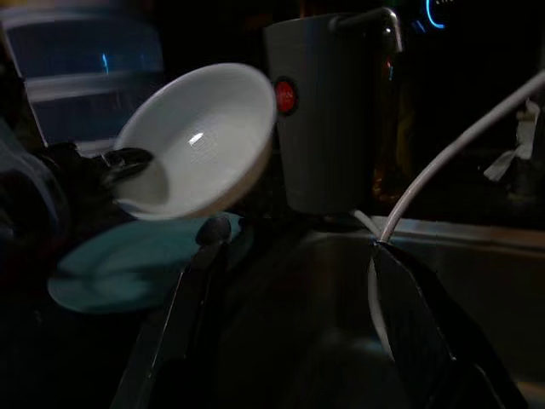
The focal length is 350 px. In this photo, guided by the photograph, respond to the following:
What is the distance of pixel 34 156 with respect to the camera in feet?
0.82

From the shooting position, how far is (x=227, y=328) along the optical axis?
1.069ft

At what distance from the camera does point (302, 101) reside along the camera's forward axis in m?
0.41

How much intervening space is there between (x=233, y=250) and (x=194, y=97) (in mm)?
158

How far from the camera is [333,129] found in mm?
414

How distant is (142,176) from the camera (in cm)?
32.2

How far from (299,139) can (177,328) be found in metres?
0.38

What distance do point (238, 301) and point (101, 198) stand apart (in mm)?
164

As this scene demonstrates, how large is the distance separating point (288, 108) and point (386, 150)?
139mm

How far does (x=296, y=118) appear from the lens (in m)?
0.42

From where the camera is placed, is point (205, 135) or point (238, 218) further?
point (238, 218)

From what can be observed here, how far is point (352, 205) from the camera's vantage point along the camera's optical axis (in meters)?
0.46

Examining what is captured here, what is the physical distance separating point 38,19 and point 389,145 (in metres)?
0.53

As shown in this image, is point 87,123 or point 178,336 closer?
point 178,336

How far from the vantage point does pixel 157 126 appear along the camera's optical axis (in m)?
0.34

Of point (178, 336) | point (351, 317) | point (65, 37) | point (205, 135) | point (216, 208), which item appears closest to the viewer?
point (178, 336)

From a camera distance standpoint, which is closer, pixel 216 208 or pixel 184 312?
pixel 184 312

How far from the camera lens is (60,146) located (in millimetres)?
270

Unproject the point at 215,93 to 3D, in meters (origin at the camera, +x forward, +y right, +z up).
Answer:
(0.326, -0.052, 0.100)

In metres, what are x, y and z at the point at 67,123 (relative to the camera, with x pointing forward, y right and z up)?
(0.562, -0.332, 0.124)

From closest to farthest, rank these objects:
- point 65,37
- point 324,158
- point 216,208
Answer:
point 216,208, point 324,158, point 65,37

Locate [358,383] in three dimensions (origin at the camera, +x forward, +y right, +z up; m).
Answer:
(0.448, 0.115, -0.241)

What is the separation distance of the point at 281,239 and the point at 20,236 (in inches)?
10.82
